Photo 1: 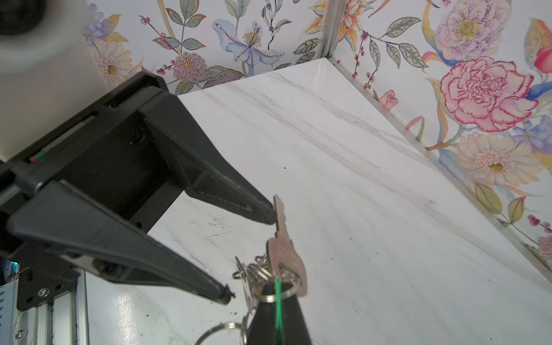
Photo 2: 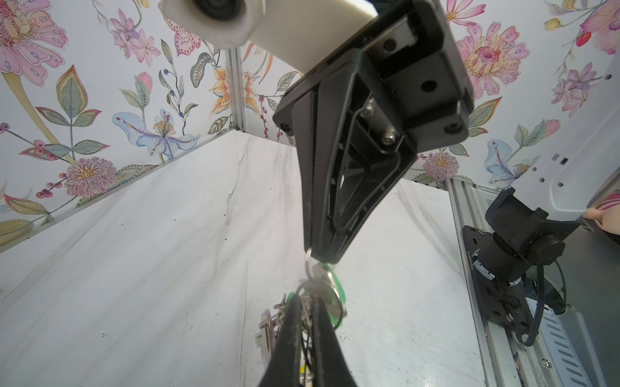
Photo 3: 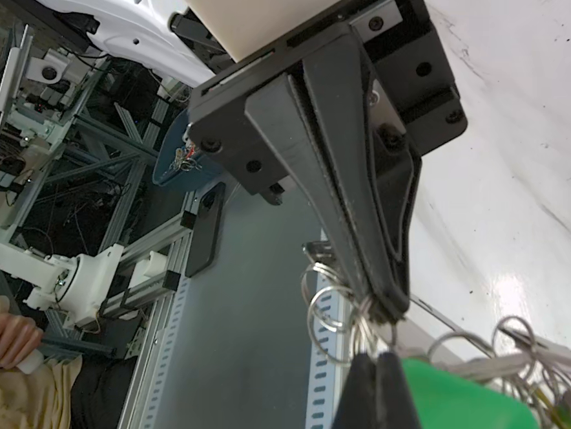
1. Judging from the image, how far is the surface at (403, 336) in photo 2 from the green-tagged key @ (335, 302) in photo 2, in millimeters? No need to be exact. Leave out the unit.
278
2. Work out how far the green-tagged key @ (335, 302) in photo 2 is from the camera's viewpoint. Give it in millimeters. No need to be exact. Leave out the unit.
94
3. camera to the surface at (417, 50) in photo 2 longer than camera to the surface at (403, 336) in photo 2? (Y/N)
N.
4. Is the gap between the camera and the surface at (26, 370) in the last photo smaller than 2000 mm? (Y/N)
Y.
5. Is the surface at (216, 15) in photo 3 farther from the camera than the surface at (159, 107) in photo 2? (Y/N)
N.
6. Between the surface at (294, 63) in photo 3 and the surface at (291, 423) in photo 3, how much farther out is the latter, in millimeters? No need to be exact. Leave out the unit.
355
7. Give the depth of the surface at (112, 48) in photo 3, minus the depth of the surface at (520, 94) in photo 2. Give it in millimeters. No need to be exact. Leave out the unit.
-129
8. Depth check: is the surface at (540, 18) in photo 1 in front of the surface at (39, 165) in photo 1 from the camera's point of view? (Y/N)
N.
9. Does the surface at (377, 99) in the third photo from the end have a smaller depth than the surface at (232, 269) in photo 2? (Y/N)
N.
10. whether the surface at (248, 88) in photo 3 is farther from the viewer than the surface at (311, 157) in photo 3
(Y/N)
Y.
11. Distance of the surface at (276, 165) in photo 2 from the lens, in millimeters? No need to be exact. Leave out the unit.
615
